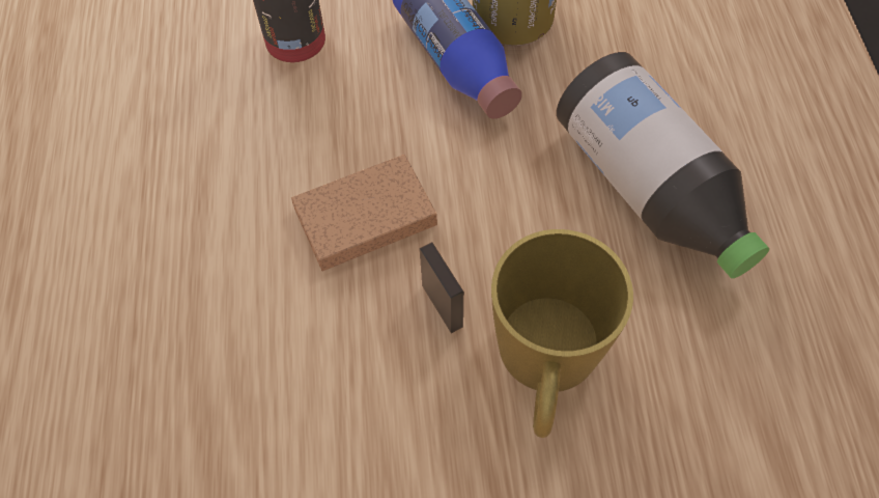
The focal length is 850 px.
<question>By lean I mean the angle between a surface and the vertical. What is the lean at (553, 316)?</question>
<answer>90 deg</answer>
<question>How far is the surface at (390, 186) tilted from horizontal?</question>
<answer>0 deg</answer>
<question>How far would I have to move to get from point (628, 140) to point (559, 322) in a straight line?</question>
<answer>12.6 cm</answer>
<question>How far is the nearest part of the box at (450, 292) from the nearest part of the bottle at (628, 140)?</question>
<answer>13.4 cm</answer>
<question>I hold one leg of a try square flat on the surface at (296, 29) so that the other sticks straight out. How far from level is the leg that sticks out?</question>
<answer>0 deg</answer>
